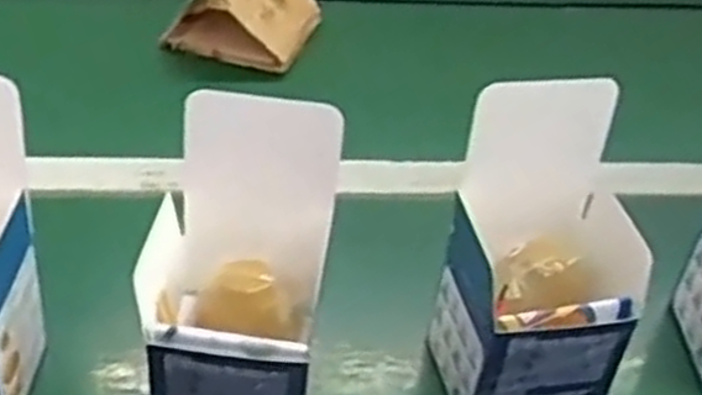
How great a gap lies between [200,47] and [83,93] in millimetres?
135

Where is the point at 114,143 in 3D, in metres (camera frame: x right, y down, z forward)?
(-0.223, -0.051, 0.909)

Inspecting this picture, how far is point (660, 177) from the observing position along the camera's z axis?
0.73m

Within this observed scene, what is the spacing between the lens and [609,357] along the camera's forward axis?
20.86 inches

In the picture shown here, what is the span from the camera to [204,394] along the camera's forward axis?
1.607ft

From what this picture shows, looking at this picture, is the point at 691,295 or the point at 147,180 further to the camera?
the point at 147,180

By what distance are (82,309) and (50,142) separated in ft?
0.98

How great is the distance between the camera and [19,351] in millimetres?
514

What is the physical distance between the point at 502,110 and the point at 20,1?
0.55 meters

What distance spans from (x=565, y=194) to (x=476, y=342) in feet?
0.36

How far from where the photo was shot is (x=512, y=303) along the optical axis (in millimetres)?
534

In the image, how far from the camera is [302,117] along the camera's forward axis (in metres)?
0.46

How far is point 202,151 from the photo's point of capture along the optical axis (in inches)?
19.26

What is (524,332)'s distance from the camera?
19.59 inches

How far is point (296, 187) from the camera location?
48.3 cm

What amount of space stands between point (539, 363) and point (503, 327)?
0.04 meters

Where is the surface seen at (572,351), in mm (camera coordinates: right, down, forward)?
(116, 81, 518)

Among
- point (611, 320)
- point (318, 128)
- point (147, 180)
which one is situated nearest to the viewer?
point (318, 128)

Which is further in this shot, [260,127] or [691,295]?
[691,295]

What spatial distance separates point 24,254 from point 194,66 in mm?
375

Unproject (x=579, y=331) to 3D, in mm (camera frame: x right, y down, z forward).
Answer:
(117, 69, 506)

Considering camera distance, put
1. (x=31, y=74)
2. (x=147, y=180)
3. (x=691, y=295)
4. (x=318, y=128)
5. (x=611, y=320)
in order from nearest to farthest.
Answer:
(x=318, y=128) < (x=611, y=320) < (x=691, y=295) < (x=147, y=180) < (x=31, y=74)

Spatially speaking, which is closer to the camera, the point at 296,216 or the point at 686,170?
the point at 296,216
